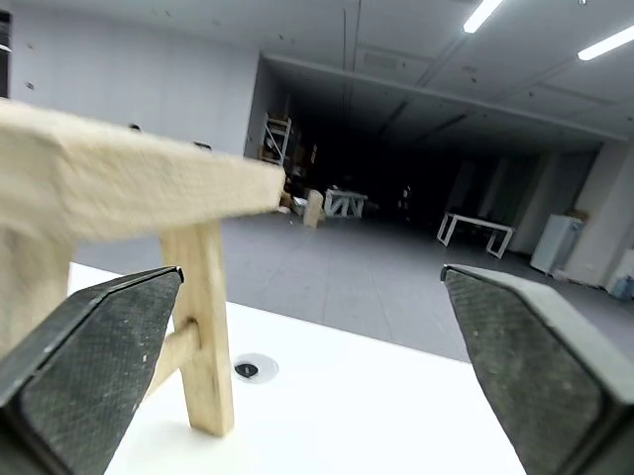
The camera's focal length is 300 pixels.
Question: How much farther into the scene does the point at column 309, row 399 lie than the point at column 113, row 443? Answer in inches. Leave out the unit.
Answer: 10.2

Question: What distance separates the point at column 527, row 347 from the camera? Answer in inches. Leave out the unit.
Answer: 2.4

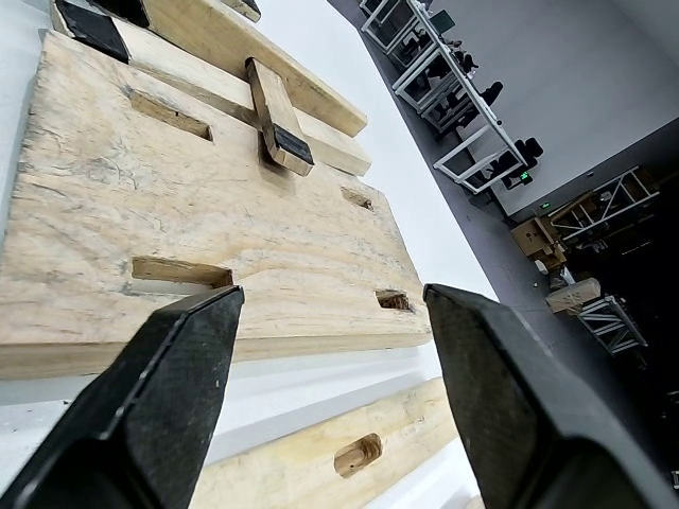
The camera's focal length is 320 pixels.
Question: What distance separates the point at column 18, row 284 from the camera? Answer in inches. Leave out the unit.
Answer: 3.3

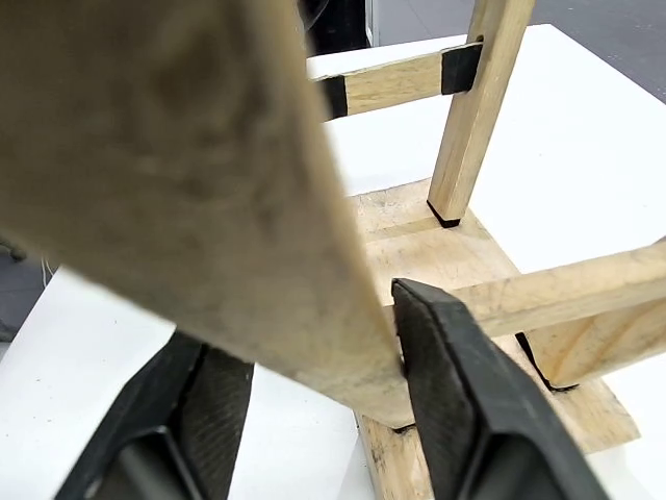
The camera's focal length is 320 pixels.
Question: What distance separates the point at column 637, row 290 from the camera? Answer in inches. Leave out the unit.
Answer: 3.8

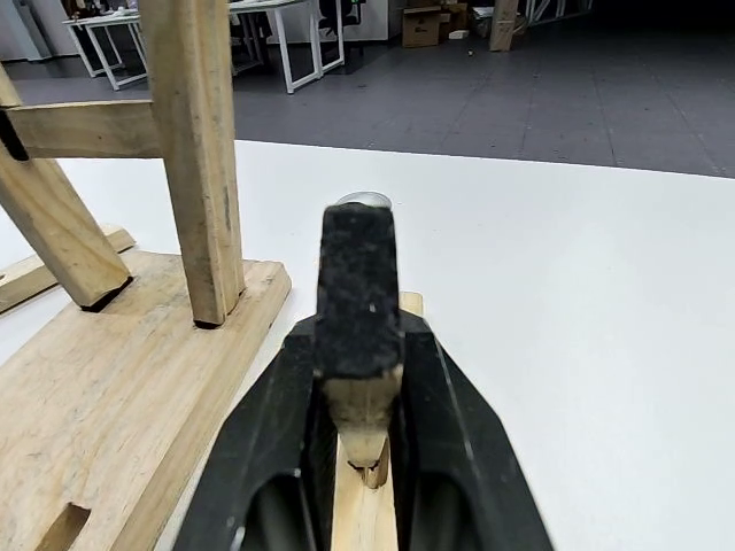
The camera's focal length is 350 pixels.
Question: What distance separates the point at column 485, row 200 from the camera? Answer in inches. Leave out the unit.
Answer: 12.6

